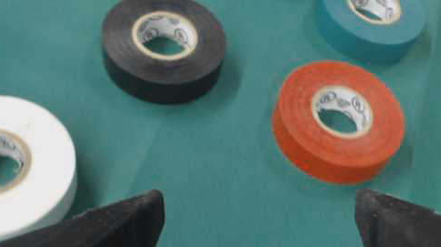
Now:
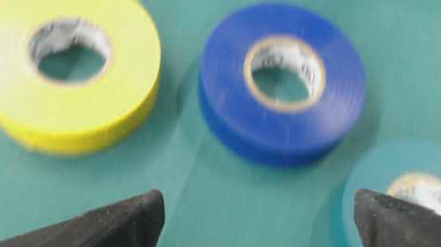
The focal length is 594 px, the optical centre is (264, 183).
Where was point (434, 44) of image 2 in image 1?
out of view
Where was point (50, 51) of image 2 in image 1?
out of view
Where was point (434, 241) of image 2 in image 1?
on the gripper
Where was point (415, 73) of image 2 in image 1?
out of view
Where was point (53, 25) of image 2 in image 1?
out of view
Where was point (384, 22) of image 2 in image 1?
out of view
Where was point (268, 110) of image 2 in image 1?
out of view
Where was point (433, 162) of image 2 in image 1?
out of view
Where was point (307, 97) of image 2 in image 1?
out of view
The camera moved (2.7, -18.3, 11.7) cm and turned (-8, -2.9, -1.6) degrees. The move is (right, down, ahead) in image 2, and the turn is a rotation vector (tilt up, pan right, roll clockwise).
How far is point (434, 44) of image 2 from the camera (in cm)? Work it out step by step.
Match in image 1: out of view, so can't triangulate
Depth: about 31.0 cm
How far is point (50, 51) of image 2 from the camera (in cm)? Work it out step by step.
Match in image 1: out of view, so can't triangulate
Depth: about 26.3 cm
